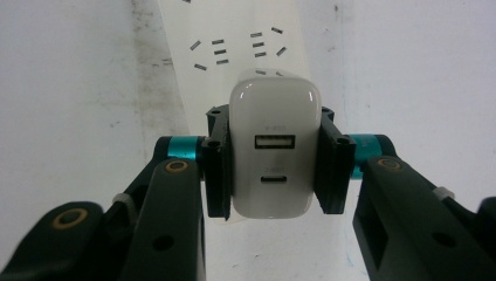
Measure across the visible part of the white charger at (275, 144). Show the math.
Real span ≈ 3.1 cm
Edges: (232, 144), (317, 144)
Apparent span = 317 - 232 = 85 px
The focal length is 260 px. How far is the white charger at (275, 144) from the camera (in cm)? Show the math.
Depth = focal length * real span / apparent span = 260 * 3.1 / 85 = 9.5 cm
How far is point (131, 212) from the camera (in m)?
0.068
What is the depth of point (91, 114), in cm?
18.0
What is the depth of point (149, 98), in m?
0.185
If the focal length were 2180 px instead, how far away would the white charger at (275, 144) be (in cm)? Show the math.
Depth = focal length * real span / apparent span = 2180 * 3.1 / 85 = 79.5 cm
